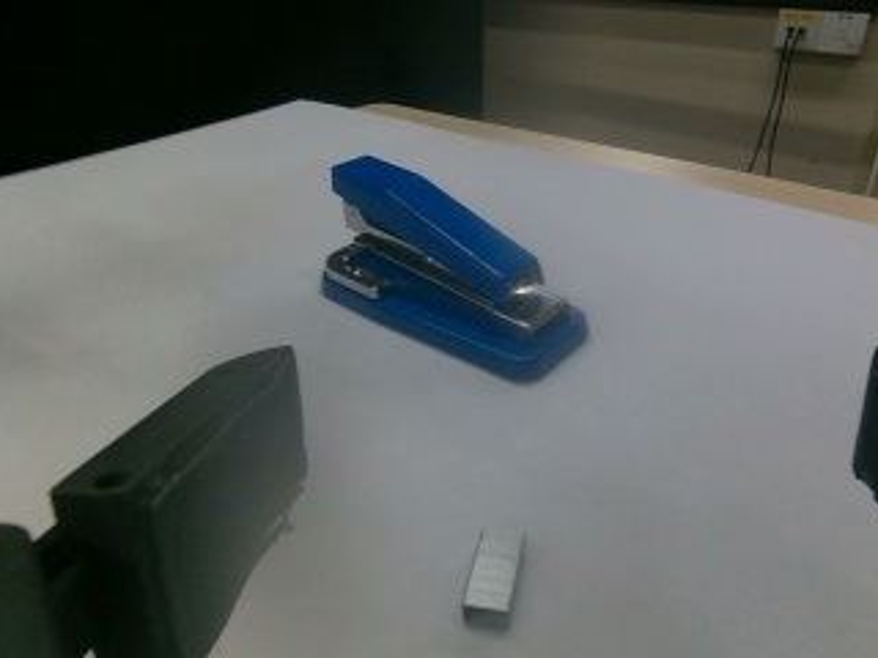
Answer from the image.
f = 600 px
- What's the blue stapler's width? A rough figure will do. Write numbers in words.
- six centimetres
